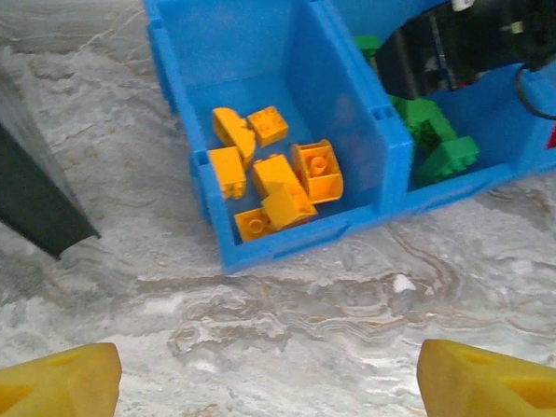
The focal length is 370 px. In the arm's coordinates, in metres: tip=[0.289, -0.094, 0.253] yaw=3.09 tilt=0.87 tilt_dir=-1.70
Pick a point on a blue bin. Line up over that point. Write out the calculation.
Blue bin: at (245, 56)
Spot straight below the gripper: (241, 381)
Offset right in the picture ≈ -0.007 m
Offset up in the picture ≈ 0.323 m
Picture right, in the arm's axes = (cos(yaw), sin(yaw)) = (cos(3.09), sin(3.09)) = (-0.999, 0.052)
Picture up, in the arm's axes = (-sin(yaw), cos(yaw)) = (-0.052, -0.999)
Move = offset right * picture right + offset up * picture up = -0.007 * (-0.999, 0.052) + 0.323 * (-0.052, -0.999) = (-0.010, -0.323) m
Target = tip + move = (0.289, -0.094) + (-0.010, -0.323) = (0.279, -0.417) m
Length of the move = sqrt((-0.010)^2 + (-0.323)^2) = 0.323 m
Lined up before the move (within 0.02 m)? 0.323 >= 0.02, so no
